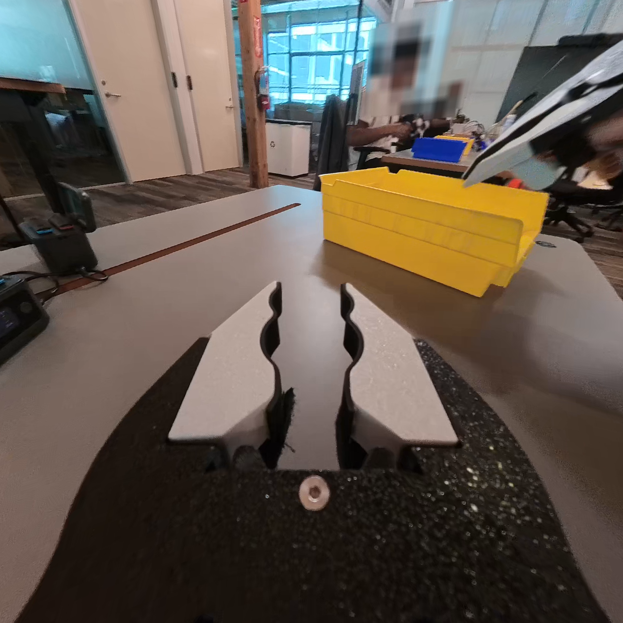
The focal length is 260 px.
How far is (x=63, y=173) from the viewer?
291.9cm

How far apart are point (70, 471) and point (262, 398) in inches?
6.48

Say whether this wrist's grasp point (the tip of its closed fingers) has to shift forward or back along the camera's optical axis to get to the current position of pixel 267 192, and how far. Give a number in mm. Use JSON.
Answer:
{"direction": "forward", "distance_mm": 574}

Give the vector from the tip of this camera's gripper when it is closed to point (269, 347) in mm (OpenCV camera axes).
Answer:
(-16, 29, -53)

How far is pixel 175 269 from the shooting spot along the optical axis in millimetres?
350

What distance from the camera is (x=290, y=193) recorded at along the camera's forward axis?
0.734 metres

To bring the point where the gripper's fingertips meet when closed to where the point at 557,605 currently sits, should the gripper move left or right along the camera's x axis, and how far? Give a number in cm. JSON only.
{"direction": "right", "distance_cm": 3.6}

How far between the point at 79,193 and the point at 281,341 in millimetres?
294

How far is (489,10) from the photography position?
4461 millimetres

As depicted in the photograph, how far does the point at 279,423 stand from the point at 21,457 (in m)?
0.153

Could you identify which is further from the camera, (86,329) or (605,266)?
(605,266)

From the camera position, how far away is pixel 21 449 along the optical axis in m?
0.159

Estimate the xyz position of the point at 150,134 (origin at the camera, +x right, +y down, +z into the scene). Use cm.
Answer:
(-212.4, -233.4, 345.3)

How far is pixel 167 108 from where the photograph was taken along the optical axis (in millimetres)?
3522

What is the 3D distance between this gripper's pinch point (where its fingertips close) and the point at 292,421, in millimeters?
100

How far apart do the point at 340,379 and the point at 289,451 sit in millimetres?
72

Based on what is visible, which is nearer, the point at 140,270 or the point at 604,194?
the point at 140,270

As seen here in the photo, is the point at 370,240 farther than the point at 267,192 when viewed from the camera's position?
No

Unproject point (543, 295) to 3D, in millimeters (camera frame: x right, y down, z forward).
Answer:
(315, -22, 355)

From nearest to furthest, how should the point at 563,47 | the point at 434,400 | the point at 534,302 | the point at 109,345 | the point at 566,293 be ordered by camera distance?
the point at 434,400 → the point at 109,345 → the point at 534,302 → the point at 566,293 → the point at 563,47

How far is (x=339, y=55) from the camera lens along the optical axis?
4.692 m

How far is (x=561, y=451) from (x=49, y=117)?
14.291 feet

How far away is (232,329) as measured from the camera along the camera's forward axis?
9.8 cm

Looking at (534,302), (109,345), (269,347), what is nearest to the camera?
(269,347)

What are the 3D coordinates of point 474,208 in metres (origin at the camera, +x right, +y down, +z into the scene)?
(0.288, -0.182, 0.460)

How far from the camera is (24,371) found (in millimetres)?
205
